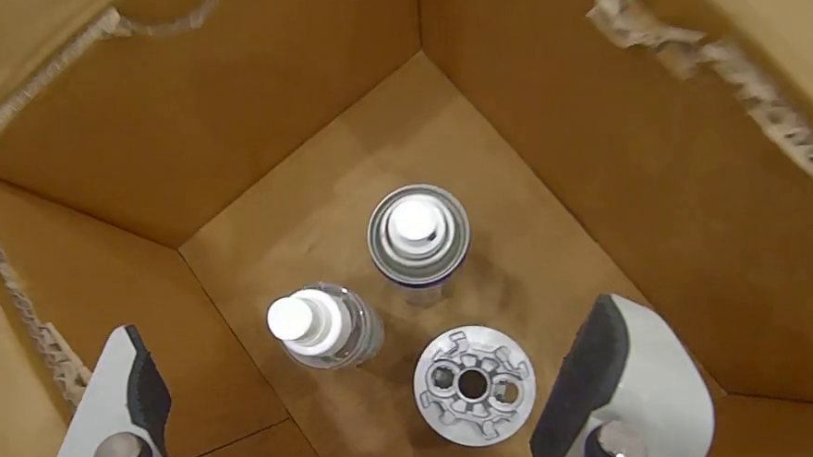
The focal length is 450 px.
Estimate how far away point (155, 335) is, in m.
0.22
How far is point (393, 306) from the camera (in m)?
0.28
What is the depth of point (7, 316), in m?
0.15
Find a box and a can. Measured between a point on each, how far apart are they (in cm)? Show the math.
Box: pixel (176, 39), depth ≈ 18.5 cm
Can: pixel (418, 232), depth ≈ 18.6 cm
Gap across the image ≈ 13.2 cm
Depth gap = 18.6 - 18.5 = 0.1 cm
Total distance = √(gap across the image² + depth gap²) = √(13.2² + 0.1²) = 13.2 cm
